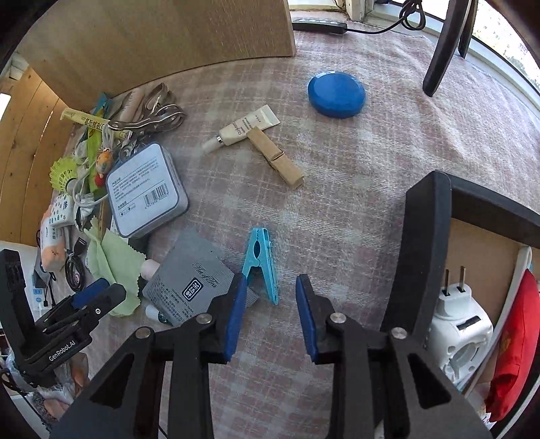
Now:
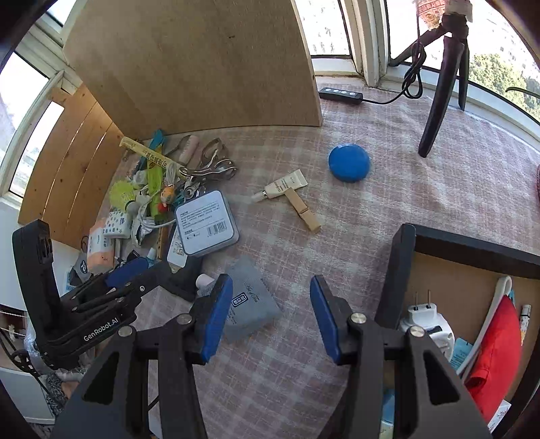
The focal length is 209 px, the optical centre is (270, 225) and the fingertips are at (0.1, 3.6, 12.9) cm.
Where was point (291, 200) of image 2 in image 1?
[258, 143]
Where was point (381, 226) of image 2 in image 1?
[390, 176]
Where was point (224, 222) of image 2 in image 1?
[165, 184]
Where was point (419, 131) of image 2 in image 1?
[420, 68]
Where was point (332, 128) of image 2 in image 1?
[309, 57]
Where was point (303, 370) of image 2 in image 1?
[295, 378]
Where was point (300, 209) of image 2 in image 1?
[272, 155]
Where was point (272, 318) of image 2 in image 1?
[245, 314]
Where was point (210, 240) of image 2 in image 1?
[148, 212]
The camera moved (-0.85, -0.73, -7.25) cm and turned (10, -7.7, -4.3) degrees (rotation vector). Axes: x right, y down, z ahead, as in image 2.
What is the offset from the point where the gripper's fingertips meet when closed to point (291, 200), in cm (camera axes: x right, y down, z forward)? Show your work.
Same point in image 1: (258, 143)
Lens distortion: too large to triangulate
Estimated depth ≈ 23.2 cm
Right of the camera = (x − centre x) × depth ÷ focal length = (291 − 270) × 23.2 ÷ 209 = 2.3 cm
Down from the camera = (y − centre y) × depth ÷ focal length = (200 − 225) × 23.2 ÷ 209 = -2.8 cm
From the fingertips = (right, down, depth) − fingertips = (2.3, -2.8, 23.2) − (0.1, 3.6, 12.9) = (2.2, -6.4, 10.3) cm
Between the fingers? no
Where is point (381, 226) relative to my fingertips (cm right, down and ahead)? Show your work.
Same point in image 1: (390, 176)
Lens distortion: significant, but it mostly cancels in the depth
Corrected for the turn = (390, 176) rotated by (-10, 7.7, 4.3) degrees = (430, 221)
Disparity in x = 430 − 381 = 49 px
Pixels from centre = 430 − 270 = 160 px
Depth = (focal length × move right − pixels from centre × move ahead) ÷ disparity = (209 × (-0.85) − 160 × (-7.25)) ÷ 49 = (-177.65 − (-1160)) ÷ 49 = 982.35 ÷ 49 = 20.0 cm
Right of the camera ≈ 11.9 cm
Down from the camera ≈ 0.1 cm
From the fingertips = (right, down, depth) − fingertips = (11.9, 0.1, 20.0) − (0.1, 3.6, 12.9) = (11.8, -3.5, 7.1) cm
Between the fingers? no
